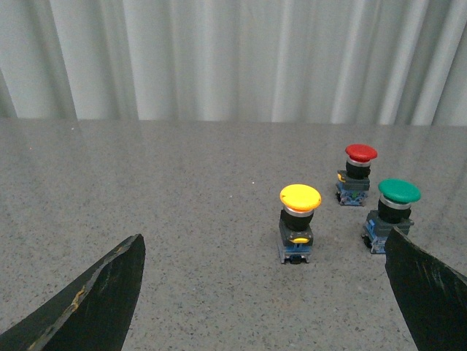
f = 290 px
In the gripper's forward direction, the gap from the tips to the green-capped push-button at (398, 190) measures 16.2 cm.
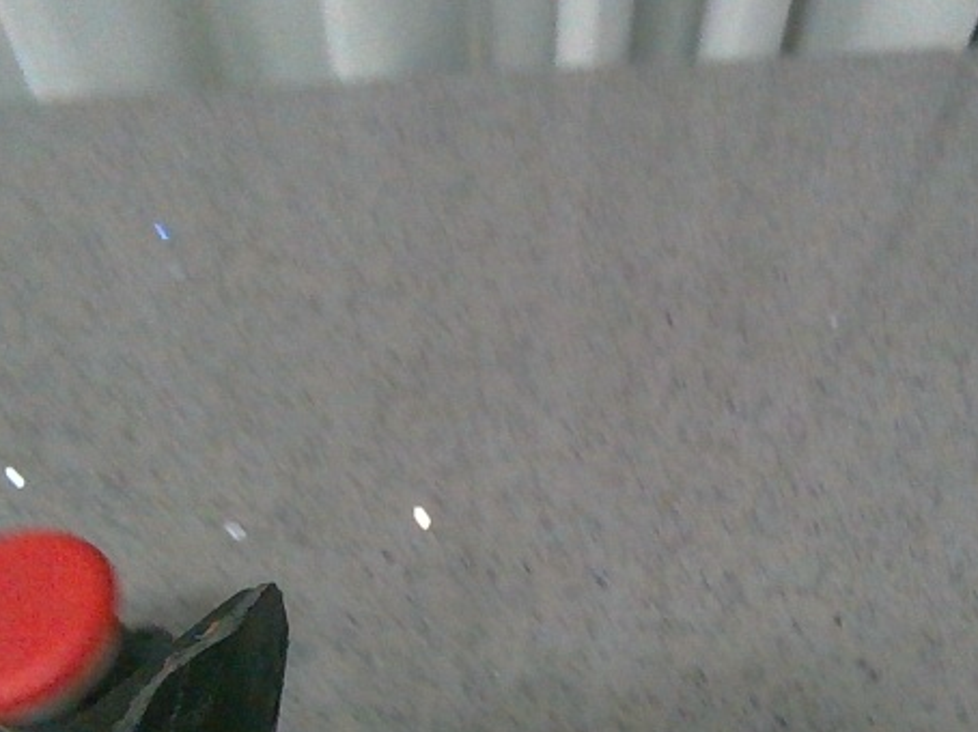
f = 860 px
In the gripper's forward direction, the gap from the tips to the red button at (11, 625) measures 3.7 cm.
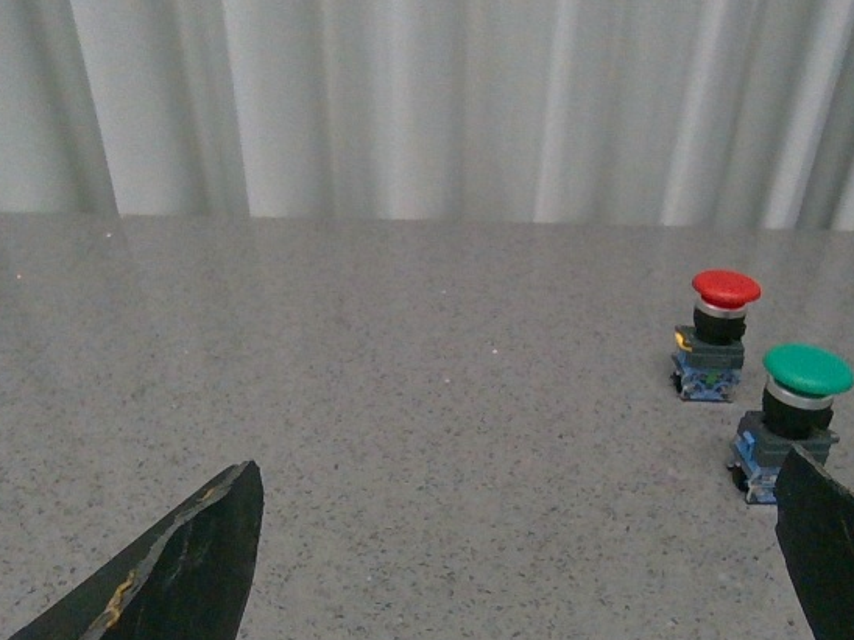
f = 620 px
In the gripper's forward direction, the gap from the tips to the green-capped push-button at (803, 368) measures 16.2 cm.
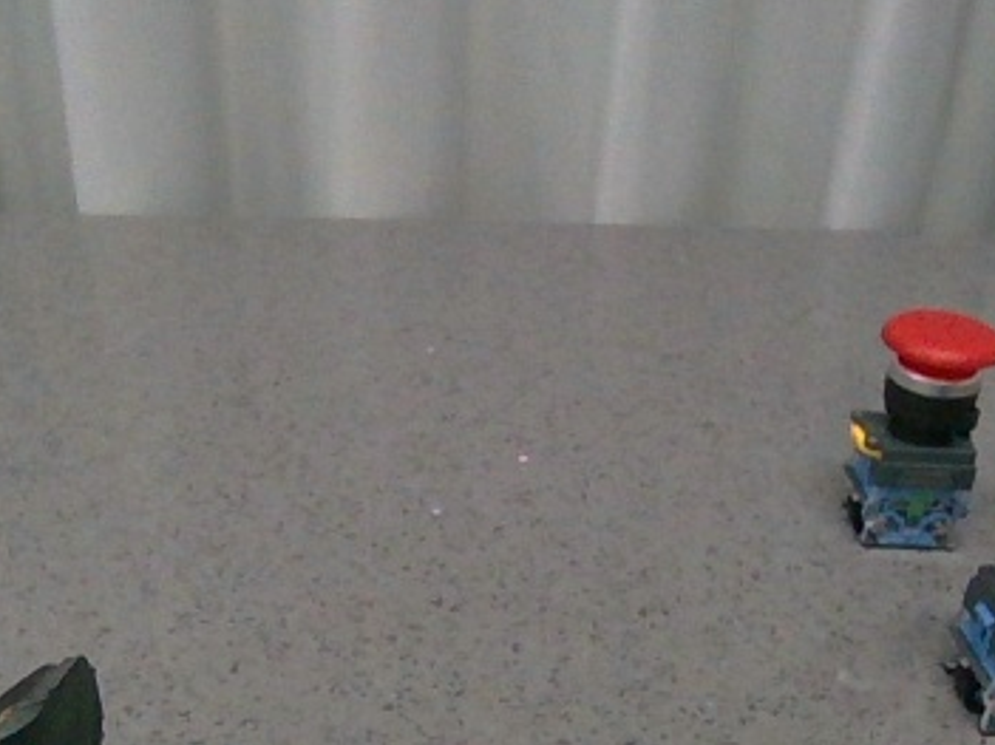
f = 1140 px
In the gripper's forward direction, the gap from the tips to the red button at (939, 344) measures 24.5 cm.
